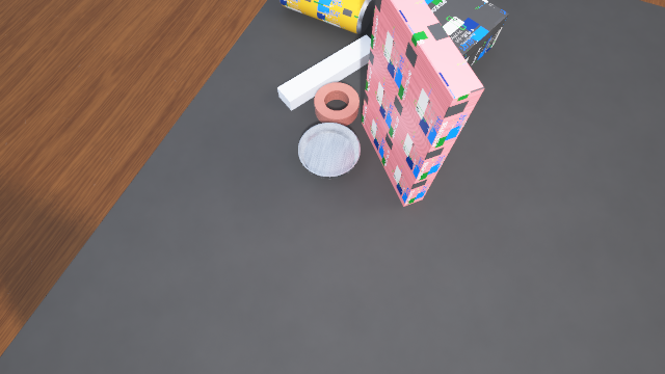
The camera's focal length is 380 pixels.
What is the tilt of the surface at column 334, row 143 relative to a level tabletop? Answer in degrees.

0

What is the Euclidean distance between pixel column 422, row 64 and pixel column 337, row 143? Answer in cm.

21

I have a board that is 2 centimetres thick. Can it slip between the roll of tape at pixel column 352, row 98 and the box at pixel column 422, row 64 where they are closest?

no

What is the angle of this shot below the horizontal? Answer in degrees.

66

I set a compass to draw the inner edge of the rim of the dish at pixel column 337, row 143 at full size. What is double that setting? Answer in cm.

7

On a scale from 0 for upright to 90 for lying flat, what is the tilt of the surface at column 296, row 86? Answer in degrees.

90

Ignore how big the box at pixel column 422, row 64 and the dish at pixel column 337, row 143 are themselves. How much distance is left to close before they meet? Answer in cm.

2

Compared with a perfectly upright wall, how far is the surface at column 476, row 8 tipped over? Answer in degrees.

90

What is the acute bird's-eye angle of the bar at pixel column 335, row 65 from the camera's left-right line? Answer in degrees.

38

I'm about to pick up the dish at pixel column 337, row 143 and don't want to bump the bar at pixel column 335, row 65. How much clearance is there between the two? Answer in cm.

5

